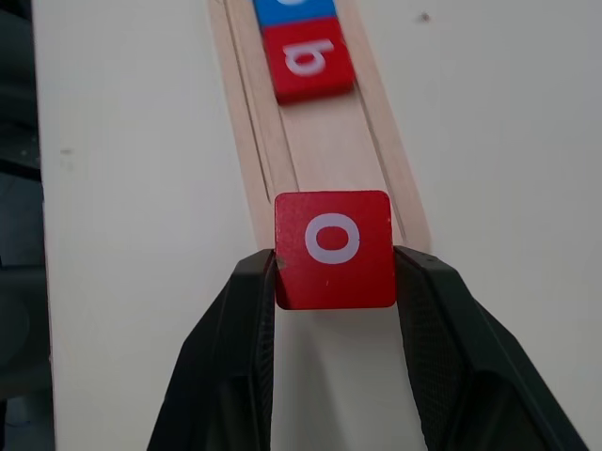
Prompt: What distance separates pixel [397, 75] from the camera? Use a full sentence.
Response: Pixel [397, 75] is at a depth of 14.8cm.

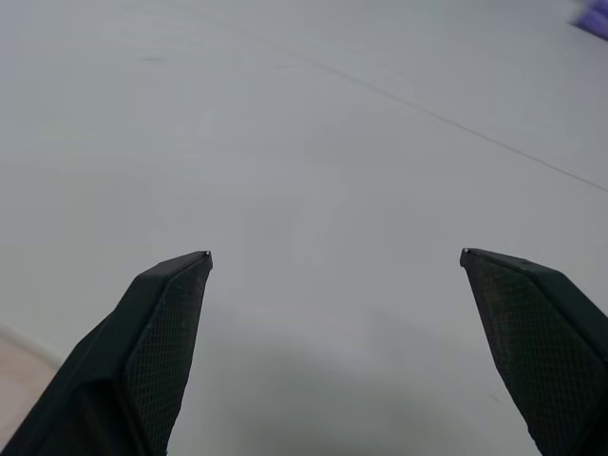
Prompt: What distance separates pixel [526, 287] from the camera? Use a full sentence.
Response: Pixel [526, 287] is at a depth of 7.5cm.

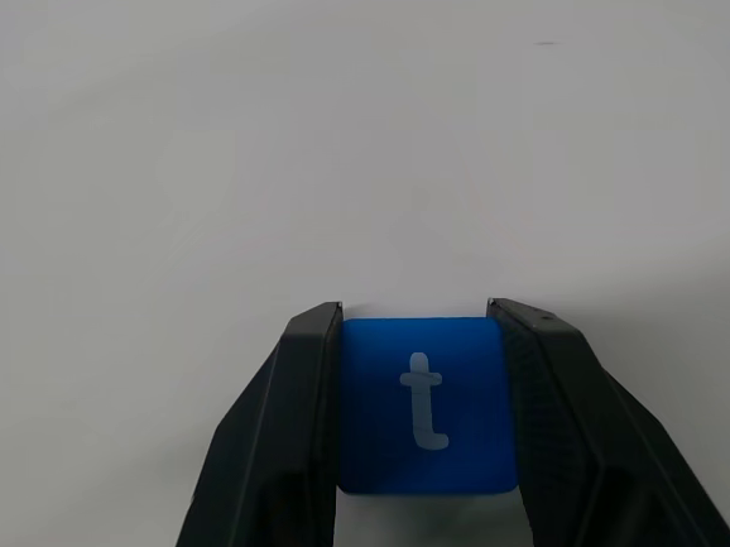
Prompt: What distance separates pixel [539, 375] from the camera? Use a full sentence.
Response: Pixel [539, 375] is at a depth of 7.1cm.

